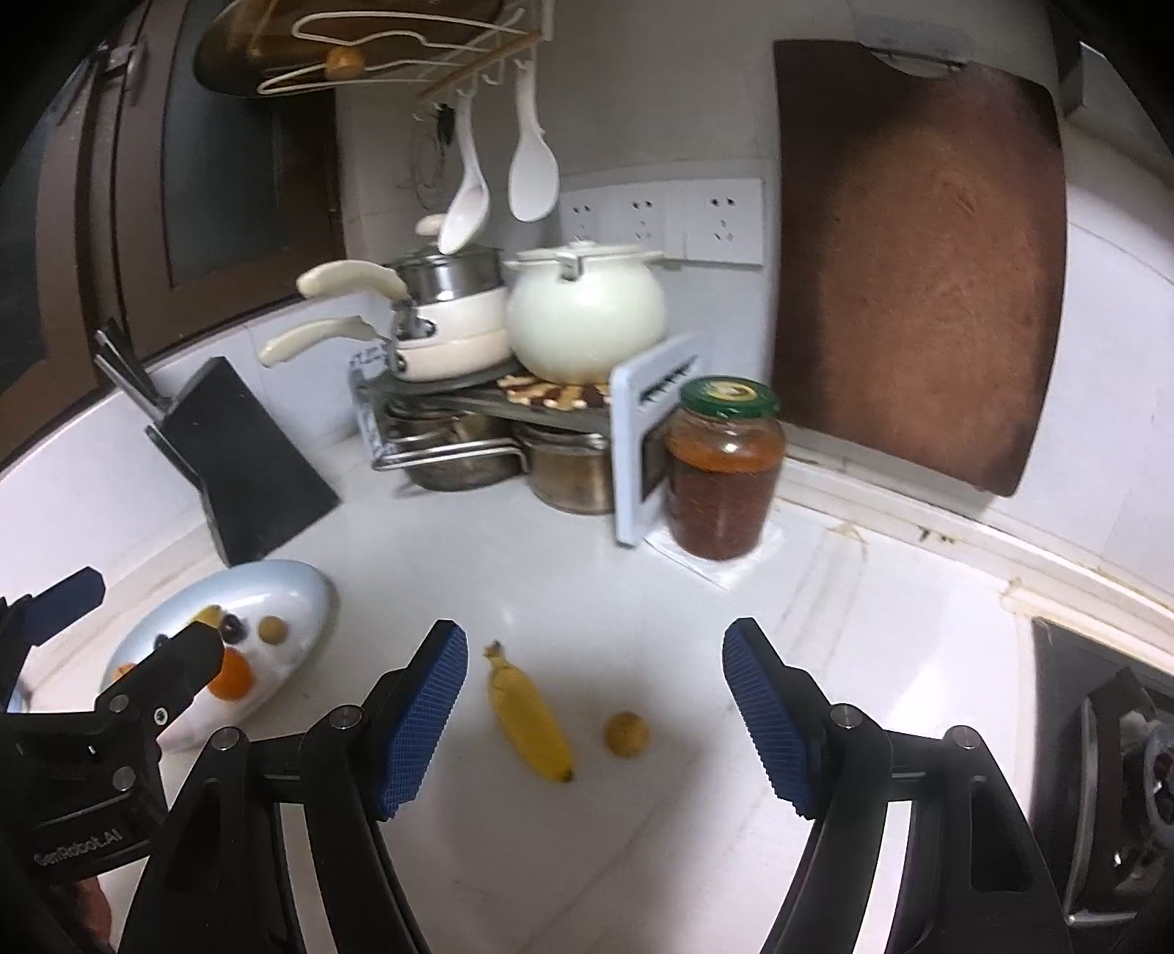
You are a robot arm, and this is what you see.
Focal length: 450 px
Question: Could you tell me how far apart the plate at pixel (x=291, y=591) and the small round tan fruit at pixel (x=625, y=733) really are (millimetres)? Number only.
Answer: 342

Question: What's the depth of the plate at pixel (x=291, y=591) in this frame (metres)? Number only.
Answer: 0.366

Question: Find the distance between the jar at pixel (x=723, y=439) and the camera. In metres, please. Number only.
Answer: 0.332

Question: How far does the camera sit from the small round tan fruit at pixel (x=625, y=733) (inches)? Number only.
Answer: 9.5

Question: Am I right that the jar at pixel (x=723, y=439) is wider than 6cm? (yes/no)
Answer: yes

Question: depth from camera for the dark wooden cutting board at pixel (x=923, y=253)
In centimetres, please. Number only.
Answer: 25.1

